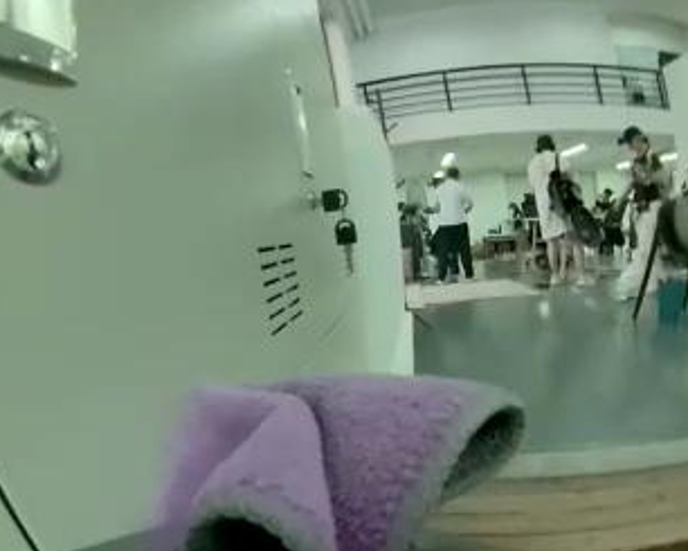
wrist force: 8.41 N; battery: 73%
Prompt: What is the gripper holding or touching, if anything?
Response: Nothing that can be clearly seen

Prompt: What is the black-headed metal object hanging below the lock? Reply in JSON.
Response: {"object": "key"}

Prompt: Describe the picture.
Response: A pale metal cabinet with locks and hanging keys stands close to the camera, with purple fuzzy fabric in front of it and several people in a large room with a railed balcony behind.

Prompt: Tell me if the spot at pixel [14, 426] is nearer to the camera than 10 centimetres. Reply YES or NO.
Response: YES

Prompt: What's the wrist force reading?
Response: 8.41 N

